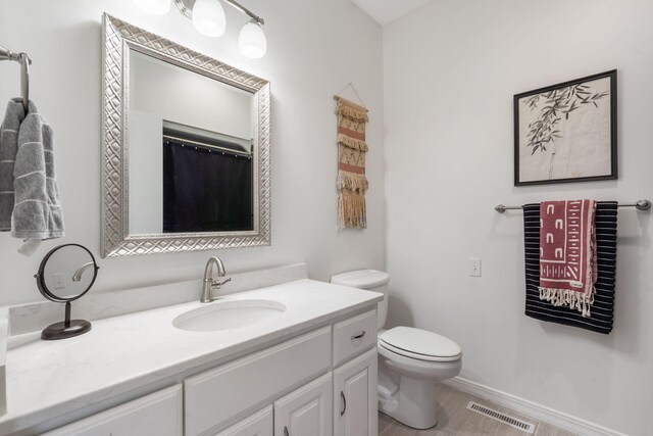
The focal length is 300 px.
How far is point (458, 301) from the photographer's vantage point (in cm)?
202

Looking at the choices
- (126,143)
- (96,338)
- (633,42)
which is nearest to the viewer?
(96,338)

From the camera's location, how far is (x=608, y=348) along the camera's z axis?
1.51 m

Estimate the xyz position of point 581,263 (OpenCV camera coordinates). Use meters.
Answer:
(1.24, 0.22, 1.48)

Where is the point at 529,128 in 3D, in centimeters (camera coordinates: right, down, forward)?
(116, -51, 173)

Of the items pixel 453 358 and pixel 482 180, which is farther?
pixel 482 180

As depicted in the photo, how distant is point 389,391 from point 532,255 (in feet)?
3.70

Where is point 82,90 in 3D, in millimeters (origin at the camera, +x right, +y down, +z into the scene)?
(-840, -439, 1042)

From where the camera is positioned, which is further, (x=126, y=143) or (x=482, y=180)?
(x=482, y=180)

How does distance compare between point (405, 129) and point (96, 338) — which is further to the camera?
point (405, 129)

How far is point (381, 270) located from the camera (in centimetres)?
236

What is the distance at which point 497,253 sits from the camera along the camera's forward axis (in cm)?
186

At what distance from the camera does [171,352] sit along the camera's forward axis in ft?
2.56

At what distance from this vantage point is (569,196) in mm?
1618

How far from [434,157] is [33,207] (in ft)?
6.75

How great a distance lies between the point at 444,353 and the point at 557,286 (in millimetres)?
680

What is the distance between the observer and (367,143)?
2.25 meters

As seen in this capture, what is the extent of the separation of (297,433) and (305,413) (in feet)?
0.21

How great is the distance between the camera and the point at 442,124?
2.08m

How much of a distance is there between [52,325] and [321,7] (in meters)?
2.07

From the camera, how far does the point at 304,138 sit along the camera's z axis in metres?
1.80

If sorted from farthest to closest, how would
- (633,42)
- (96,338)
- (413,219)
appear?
(413,219) > (633,42) > (96,338)

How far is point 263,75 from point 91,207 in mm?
1007
